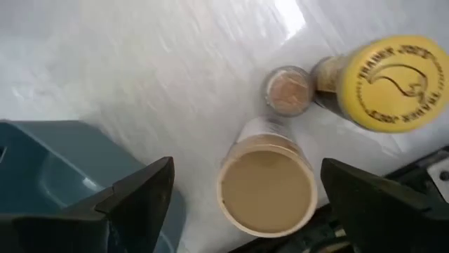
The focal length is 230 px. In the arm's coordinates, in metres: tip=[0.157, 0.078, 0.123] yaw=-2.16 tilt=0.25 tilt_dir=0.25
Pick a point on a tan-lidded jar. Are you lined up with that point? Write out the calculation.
Tan-lidded jar: pixel (266, 188)
Where the gripper would land: (254, 150)
Error right in the picture ~ 0.008 m
Error up in the picture ~ -0.024 m
Picture right, in the arm's axes = (cos(yaw), sin(yaw)) = (cos(-2.16), sin(-2.16)) = (-0.556, -0.831)
Picture up, in the arm's axes = (-sin(yaw), cos(yaw)) = (0.831, -0.556)
Move = error right * picture right + error up * picture up = 0.008 * (-0.556, -0.831) + (-0.024) * (0.831, -0.556) = (-0.024, 0.007) m
Goal = tip + move = (0.157, 0.078) + (-0.024, 0.007) = (0.133, 0.085) m
Length of the move = sqrt((-0.024)**2 + 0.007**2) = 0.025 m
Lined up (within 0.02 m)? 0.025 >= 0.02, so no
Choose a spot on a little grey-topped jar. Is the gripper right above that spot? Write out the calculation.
Little grey-topped jar: pixel (287, 91)
Where the gripper would land: (254, 150)
Error right in the picture ~ 0.020 m
Error up in the picture ~ 0.033 m
Picture right, in the arm's axes = (cos(yaw), sin(yaw)) = (cos(-2.16), sin(-2.16)) = (-0.556, -0.831)
Picture up, in the arm's axes = (-sin(yaw), cos(yaw)) = (0.831, -0.556)
Move = error right * picture right + error up * picture up = 0.020 * (-0.556, -0.831) + 0.033 * (0.831, -0.556) = (0.016, -0.035) m
Goal = tip + move = (0.157, 0.078) + (0.016, -0.035) = (0.173, 0.043) m
Length of the move = sqrt(0.016**2 + (-0.035)**2) = 0.038 m
Lined up (within 0.02 m)? 0.038 >= 0.02, so no
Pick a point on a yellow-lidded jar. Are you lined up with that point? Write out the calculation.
Yellow-lidded jar: pixel (389, 80)
Where the gripper would land: (254, 150)
Error right in the picture ~ 0.065 m
Error up in the picture ~ 0.041 m
Picture right, in the arm's axes = (cos(yaw), sin(yaw)) = (cos(-2.16), sin(-2.16)) = (-0.556, -0.831)
Picture up, in the arm's axes = (-sin(yaw), cos(yaw)) = (0.831, -0.556)
Move = error right * picture right + error up * picture up = 0.065 * (-0.556, -0.831) + 0.041 * (0.831, -0.556) = (-0.002, -0.077) m
Goal = tip + move = (0.157, 0.078) + (-0.002, -0.077) = (0.155, 0.001) m
Length of the move = sqrt((-0.002)**2 + (-0.077)**2) = 0.077 m
Lined up (within 0.02 m)? 0.077 >= 0.02, so no
